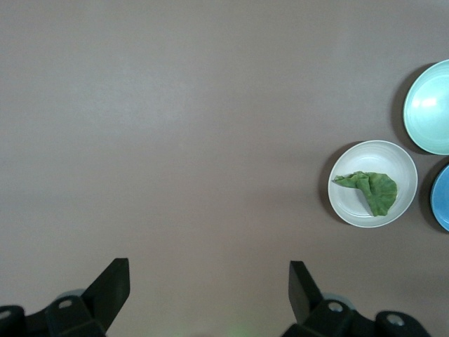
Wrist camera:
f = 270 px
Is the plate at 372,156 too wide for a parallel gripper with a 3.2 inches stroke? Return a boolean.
true

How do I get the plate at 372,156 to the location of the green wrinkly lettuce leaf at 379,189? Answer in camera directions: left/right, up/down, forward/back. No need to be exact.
1 inch to the right, 3 inches down, 0 inches back

